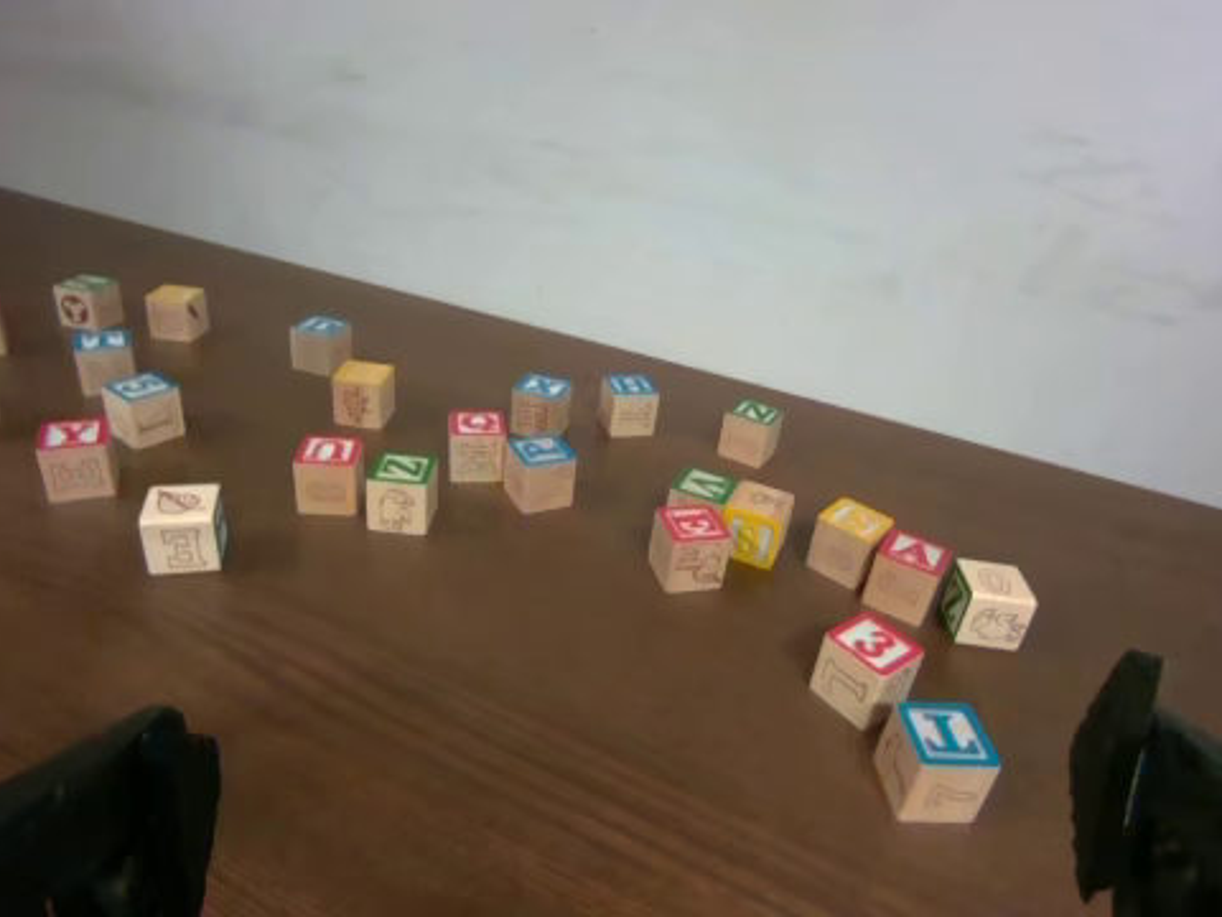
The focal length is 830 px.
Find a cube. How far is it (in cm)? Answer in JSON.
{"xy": [935, 760], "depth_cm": 28.5}
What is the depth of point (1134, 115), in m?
0.48
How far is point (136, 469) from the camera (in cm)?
44.5
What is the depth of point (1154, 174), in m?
0.48
